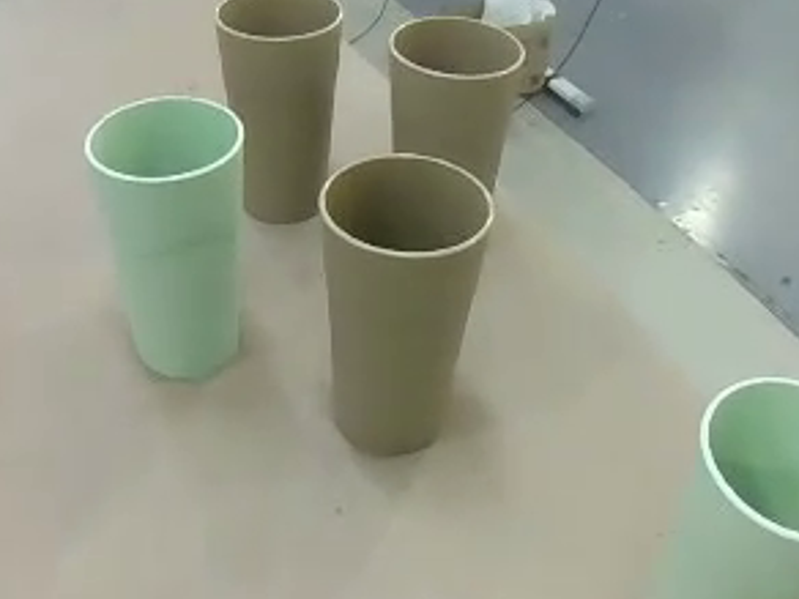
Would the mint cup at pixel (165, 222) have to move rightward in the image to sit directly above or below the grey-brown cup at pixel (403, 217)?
yes
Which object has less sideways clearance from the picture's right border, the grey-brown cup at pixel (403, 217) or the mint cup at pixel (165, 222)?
the grey-brown cup
